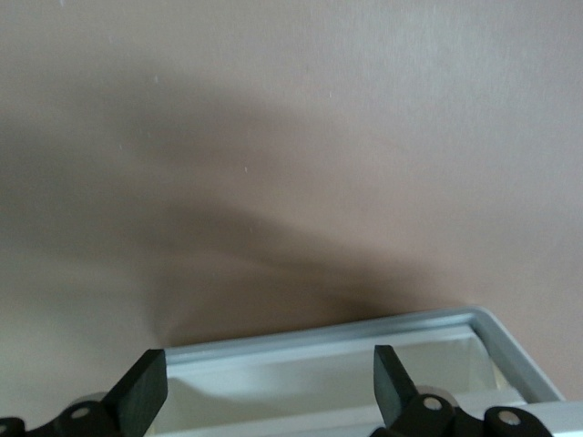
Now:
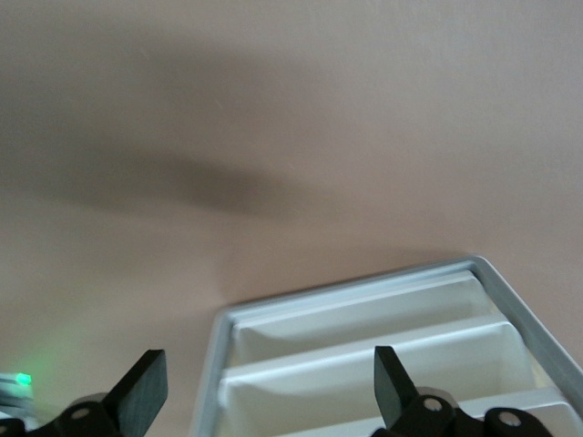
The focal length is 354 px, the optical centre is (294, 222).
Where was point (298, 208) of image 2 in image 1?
[254, 227]
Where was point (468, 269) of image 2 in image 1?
[468, 323]
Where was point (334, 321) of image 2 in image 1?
[292, 380]
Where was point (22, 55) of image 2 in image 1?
out of view
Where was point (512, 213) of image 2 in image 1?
[525, 255]
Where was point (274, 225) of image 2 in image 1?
[223, 246]
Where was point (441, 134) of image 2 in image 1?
[439, 144]
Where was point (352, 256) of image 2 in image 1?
[321, 295]
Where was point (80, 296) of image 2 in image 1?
out of view
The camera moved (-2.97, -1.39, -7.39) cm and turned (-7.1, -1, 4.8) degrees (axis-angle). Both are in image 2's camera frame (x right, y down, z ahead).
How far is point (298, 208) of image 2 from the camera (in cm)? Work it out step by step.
Same point in image 1: (254, 227)
Lens distortion: small
With the camera's turn undone = (254, 227) rotated by (7.1, 1, -4.8) degrees = (259, 186)
Disparity in x = 259 − 298 = -39 px
Pixels from centre = 259 − 294 = -35 px
Depth = (focal length × move right − pixels from centre × move ahead) / disparity = (354 × (-2.97) − (-35) × (-7.39)) / (-39) = (-1051.38 − 258.65) / (-39) = -1310.03 / (-39) = 33.6 cm
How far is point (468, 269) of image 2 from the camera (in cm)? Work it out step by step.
Same point in image 1: (468, 323)
Lens distortion: small
With the camera's turn undone = (468, 323) rotated by (7.1, 1, -4.8) degrees = (477, 263)
Disparity in x = 477 − 468 = 9 px, too small to triangulate
Estimated depth ≈ 35.1 cm
